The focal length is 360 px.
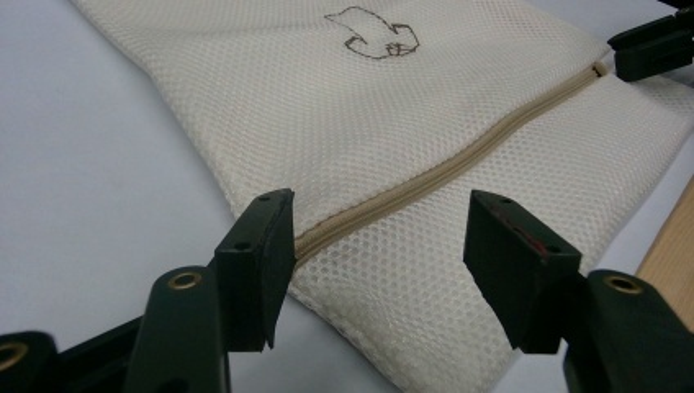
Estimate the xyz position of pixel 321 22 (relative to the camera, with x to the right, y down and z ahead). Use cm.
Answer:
(-1.8, -12.4, 25.1)

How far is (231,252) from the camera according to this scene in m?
0.069

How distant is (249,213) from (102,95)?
15.6 centimetres

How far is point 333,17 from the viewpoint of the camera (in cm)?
25.8

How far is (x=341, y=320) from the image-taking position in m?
0.120

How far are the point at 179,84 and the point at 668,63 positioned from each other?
32.5 cm

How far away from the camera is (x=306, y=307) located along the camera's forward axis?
128mm

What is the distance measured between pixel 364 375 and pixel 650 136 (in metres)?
0.249

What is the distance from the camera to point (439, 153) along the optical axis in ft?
0.620

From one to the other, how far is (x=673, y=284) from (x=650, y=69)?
171mm

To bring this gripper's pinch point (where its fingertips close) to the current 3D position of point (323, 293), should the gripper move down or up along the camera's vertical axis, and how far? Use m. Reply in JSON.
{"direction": "down", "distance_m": 0.027}

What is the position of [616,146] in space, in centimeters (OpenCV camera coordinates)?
(16.9, -3.2, 22.2)

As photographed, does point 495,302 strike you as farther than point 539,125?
No

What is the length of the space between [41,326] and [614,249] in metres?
0.248

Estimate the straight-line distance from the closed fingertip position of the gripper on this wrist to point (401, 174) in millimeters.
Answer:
67

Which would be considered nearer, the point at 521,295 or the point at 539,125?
the point at 521,295

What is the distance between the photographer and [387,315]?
0.125 m

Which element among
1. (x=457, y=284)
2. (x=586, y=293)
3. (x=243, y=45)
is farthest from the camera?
(x=243, y=45)

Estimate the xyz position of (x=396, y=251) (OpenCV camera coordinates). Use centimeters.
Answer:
(2.1, 2.4, 15.4)

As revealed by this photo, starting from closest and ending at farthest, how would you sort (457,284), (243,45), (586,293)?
1. (586,293)
2. (457,284)
3. (243,45)

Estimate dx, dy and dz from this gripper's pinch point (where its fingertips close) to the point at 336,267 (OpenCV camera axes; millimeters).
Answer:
(-14, 20, 23)

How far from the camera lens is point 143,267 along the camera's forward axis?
5.38 inches

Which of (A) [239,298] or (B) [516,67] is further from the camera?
(B) [516,67]

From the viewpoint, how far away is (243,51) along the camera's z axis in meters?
0.214

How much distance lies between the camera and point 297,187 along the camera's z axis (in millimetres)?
165

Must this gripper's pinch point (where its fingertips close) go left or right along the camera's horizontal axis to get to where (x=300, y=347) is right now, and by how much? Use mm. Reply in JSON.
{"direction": "left", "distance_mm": 27}

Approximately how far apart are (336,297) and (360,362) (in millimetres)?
23
